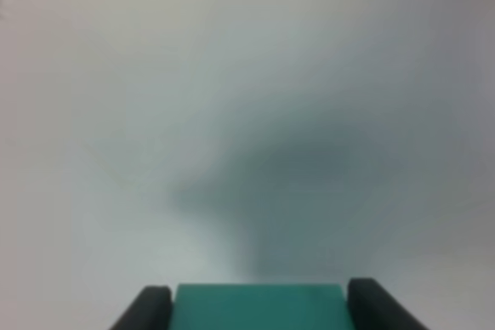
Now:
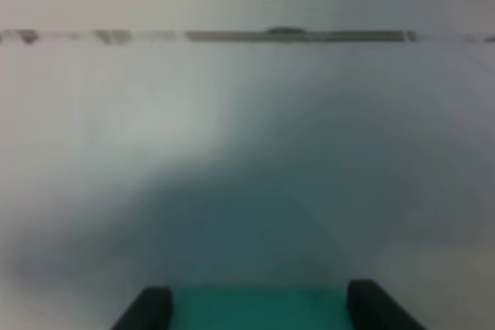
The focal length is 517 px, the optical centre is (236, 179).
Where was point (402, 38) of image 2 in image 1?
out of view
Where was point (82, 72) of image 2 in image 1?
out of view
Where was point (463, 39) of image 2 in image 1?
out of view
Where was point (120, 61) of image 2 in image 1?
out of view
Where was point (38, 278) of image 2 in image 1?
out of view
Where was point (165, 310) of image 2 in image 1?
on the gripper
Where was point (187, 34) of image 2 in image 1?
out of view
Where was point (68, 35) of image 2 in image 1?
out of view
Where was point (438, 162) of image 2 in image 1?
out of view
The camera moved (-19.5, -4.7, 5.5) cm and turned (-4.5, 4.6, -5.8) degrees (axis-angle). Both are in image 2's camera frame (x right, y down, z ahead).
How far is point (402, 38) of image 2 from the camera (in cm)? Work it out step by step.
In image 1: out of view, so can't triangulate
Estimated depth ≈ 11.5 cm
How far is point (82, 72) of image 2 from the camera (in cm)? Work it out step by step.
In image 1: out of view, so can't triangulate
Estimated depth ≈ 11.9 cm
